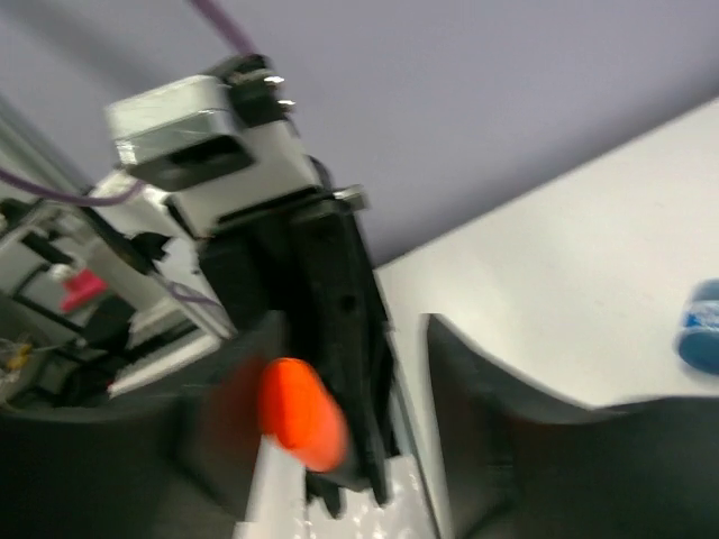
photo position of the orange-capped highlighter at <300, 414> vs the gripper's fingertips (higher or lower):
Lower
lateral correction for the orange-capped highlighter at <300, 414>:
Left
